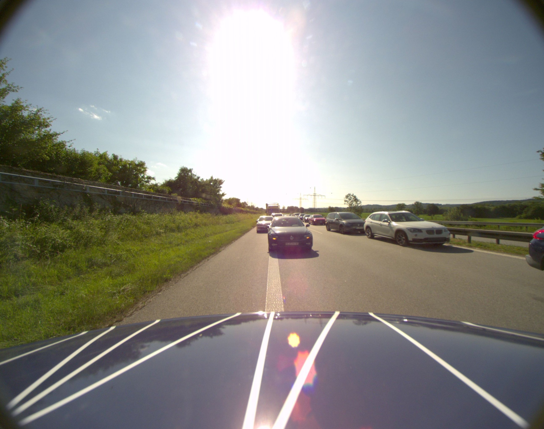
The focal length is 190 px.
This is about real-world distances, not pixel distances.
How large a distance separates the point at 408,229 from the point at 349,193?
61169 mm

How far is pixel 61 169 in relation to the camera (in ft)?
24.8

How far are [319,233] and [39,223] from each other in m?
14.5

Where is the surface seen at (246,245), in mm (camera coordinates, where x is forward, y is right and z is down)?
(10398, -1452, 1588)

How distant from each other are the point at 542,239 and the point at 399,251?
4146 mm

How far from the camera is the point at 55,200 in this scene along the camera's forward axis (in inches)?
266

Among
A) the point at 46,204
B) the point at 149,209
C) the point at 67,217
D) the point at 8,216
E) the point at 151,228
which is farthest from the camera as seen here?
the point at 149,209

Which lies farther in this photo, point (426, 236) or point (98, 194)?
point (98, 194)

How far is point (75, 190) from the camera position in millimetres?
7459

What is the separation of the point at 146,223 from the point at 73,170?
11.8 ft

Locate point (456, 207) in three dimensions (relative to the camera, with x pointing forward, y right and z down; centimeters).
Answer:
(2542, 2442, -119)

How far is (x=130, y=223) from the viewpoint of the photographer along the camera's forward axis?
8.99 metres

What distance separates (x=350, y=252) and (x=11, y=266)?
10.1 metres

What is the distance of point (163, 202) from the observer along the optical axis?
13.5 m

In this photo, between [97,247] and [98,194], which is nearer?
[97,247]

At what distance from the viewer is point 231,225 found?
24.8 m

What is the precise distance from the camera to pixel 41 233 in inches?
218

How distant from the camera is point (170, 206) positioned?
1454cm

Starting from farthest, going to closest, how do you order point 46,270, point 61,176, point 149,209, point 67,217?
point 149,209
point 61,176
point 67,217
point 46,270

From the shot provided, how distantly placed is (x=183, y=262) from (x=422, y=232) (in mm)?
9284

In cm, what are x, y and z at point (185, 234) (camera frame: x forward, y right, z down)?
(1235, -567, 116)

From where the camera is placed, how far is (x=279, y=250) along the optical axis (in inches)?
281

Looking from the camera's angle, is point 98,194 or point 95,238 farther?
point 98,194
